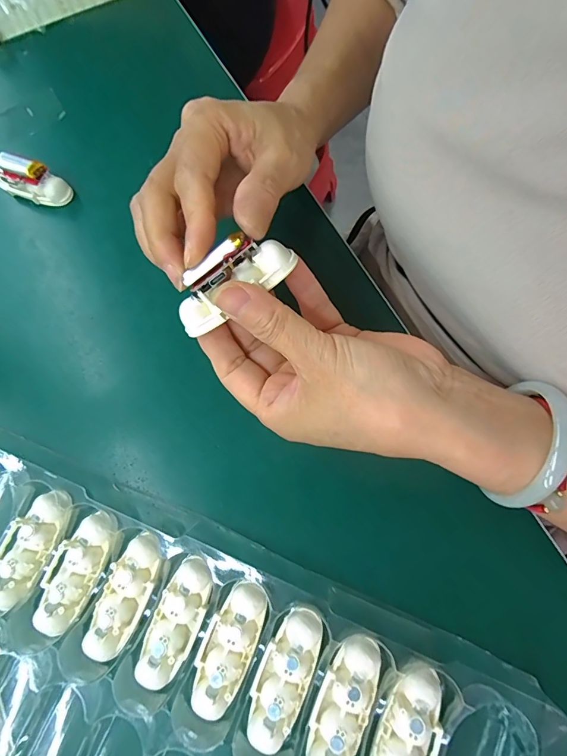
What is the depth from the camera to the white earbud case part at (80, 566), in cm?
22.1
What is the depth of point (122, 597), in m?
0.21
